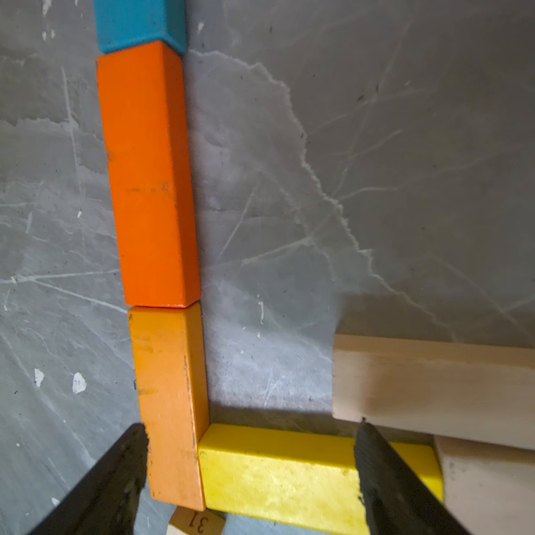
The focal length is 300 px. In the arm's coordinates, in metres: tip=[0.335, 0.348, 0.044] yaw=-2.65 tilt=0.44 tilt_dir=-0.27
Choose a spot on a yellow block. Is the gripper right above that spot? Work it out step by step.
Yellow block: at (278, 476)
Where the gripper would land: (273, 382)
Error right in the image ≈ 0.006 m
Error up in the image ≈ -0.028 m
Image right, in the arm's axes = (cos(yaw), sin(yaw)) = (cos(-2.65), sin(-2.65)) = (-0.882, -0.472)
Image up, in the arm's axes = (-sin(yaw), cos(yaw)) = (0.472, -0.882)
Move = error right × image right + error up × image up = 0.006 × (-0.882, -0.472) + (-0.028) × (0.472, -0.882) = (-0.019, 0.022) m
Target = tip + move = (0.335, 0.348) + (-0.019, 0.022) = (0.316, 0.370) m
Distance to move = √((-0.019)² + 0.022²) = 0.029 m
Lined up (within 0.02 m)? 0.029 ≥ 0.02, so no
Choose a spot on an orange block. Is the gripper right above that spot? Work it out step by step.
Orange block: at (141, 86)
Where the gripper would land: (273, 382)
Error right in the image ≈ -0.047 m
Error up in the image ≈ 0.109 m
Image right, in the arm's axes = (cos(yaw), sin(yaw)) = (cos(-2.65), sin(-2.65)) = (-0.882, -0.472)
Image up, in the arm's axes = (-sin(yaw), cos(yaw)) = (0.472, -0.882)
Move = error right × image right + error up × image up = -0.047 × (-0.882, -0.472) + 0.109 × (0.472, -0.882) = (0.093, -0.074) m
Target = tip + move = (0.335, 0.348) + (0.093, -0.074) = (0.428, 0.274) m
Distance to move = √(0.093² + (-0.074)²) = 0.119 m
Lined up (within 0.02 m)? 0.119 ≥ 0.02, so no
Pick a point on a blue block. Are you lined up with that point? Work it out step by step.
Blue block: at (133, 23)
Where the gripper would land: (273, 382)
Error right in the image ≈ -0.049 m
Error up in the image ≈ 0.128 m
Image right, in the arm's axes = (cos(yaw), sin(yaw)) = (cos(-2.65), sin(-2.65)) = (-0.882, -0.472)
Image up, in the arm's axes = (-sin(yaw), cos(yaw)) = (0.472, -0.882)
Move = error right × image right + error up × image up = -0.049 × (-0.882, -0.472) + 0.128 × (0.472, -0.882) = (0.104, -0.090) m
Target = tip + move = (0.335, 0.348) + (0.104, -0.090) = (0.439, 0.258) m
Distance to move = √(0.104² + (-0.090)²) = 0.138 m
Lined up (within 0.02 m)? 0.138 ≥ 0.02, so no
